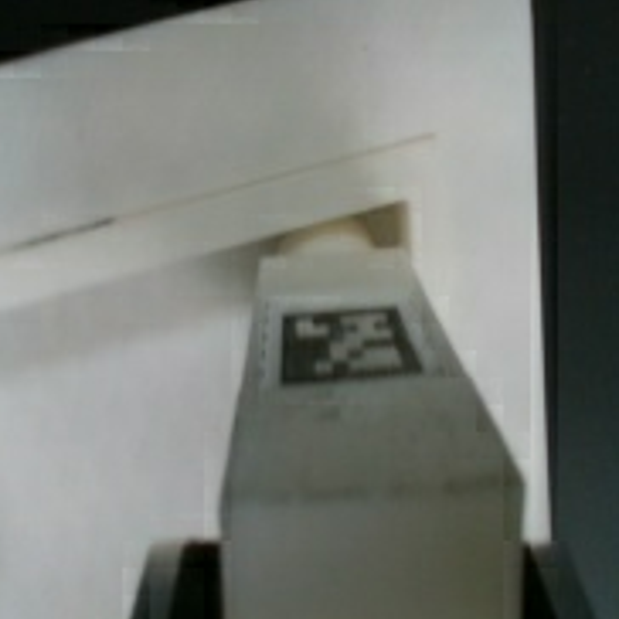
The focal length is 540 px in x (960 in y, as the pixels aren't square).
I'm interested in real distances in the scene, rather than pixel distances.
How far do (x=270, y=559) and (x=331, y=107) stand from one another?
0.06m

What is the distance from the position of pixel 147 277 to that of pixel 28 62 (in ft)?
0.14

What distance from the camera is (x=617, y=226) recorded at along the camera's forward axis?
140mm

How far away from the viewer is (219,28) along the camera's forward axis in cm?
10.6

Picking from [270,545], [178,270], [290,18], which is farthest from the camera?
[178,270]

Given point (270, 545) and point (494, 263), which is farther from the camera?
point (494, 263)

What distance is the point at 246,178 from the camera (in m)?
0.11

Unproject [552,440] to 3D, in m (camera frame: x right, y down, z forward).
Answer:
(0.068, 0.020, 0.149)

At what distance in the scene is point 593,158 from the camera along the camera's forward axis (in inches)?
5.42

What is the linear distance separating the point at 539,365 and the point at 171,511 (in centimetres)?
9.7

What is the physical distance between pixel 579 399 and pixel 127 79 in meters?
0.12

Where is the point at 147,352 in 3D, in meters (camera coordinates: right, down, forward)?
(-0.043, 0.006, 0.143)

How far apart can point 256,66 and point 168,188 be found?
23 mm

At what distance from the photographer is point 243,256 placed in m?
0.14

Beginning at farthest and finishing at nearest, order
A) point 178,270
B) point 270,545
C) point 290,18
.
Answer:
point 178,270, point 290,18, point 270,545

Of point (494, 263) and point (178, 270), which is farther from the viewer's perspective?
point (178, 270)

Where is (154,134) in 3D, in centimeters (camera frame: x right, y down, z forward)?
(-3.1, -2.0, 10.9)

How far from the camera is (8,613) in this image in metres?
0.15

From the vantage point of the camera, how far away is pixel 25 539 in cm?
15.1

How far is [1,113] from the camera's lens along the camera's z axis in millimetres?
109

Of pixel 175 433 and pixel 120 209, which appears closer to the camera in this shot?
pixel 120 209

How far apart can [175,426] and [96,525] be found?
0.091 ft

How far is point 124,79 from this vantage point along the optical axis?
107mm
